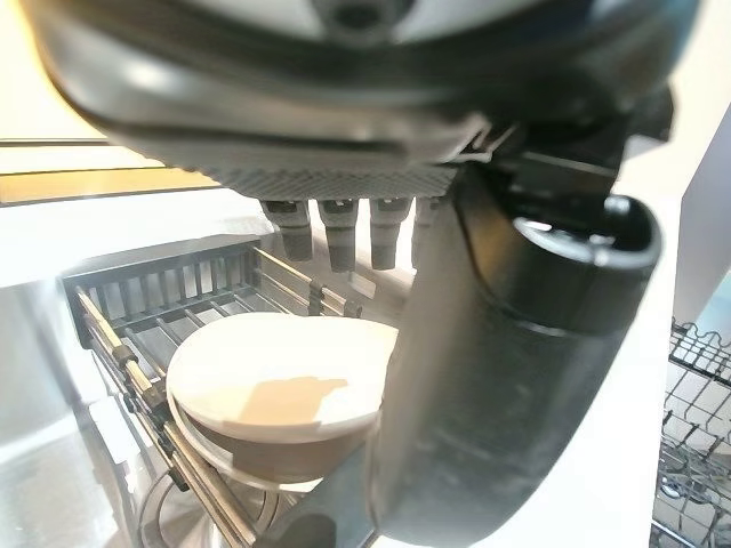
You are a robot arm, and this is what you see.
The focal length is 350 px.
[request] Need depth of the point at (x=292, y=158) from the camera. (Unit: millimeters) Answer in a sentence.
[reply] The range from the camera to the point at (x=292, y=158) is 63 millimetres.
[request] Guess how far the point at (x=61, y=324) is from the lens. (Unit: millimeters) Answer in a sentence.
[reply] The point at (x=61, y=324) sits 344 millimetres from the camera.
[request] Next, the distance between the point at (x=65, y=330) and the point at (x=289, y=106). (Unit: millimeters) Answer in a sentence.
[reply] Between the point at (x=65, y=330) and the point at (x=289, y=106), the distance is 429 millimetres.
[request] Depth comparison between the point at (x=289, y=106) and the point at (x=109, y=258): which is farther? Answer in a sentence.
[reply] Between the point at (x=289, y=106) and the point at (x=109, y=258), the greater distance from the camera belongs to the point at (x=109, y=258).
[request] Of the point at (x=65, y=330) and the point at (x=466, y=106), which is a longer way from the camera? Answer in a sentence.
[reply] Of the point at (x=65, y=330) and the point at (x=466, y=106), the one farther from the camera is the point at (x=65, y=330).
